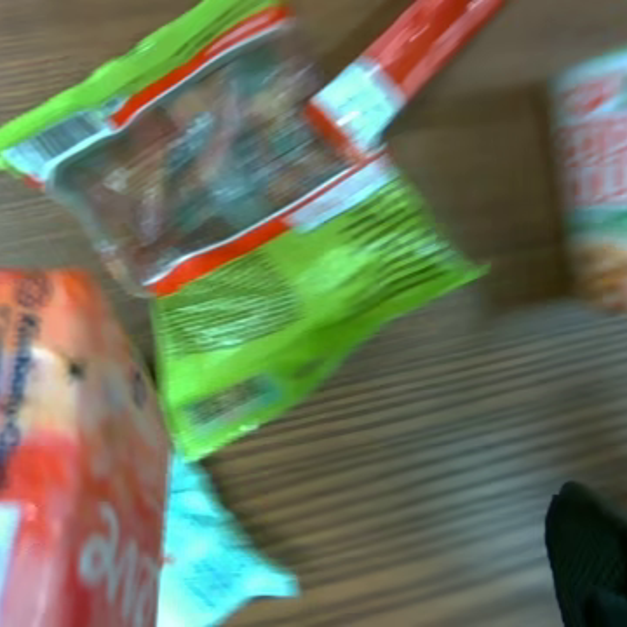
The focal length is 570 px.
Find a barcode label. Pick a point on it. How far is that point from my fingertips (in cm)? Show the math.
Where the fingertips would meet: pixel (264, 515), depth ≈ 9.5 cm
Barcode label: pixel (49, 147), depth ≈ 21.3 cm
Forward = object depth − fingertip depth = 21.3 − 9.5 = 11.8 cm
Right of the fingertips ≈ -8.2 cm
Down from the fingertips ≈ -9.7 cm
Total distance = √(forward² + right² + down²) = √(11.8² + (-8.2)² + (-9.7)²) = 17.3 cm
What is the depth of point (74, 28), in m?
0.234
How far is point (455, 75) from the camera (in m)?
0.261
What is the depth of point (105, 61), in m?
0.237
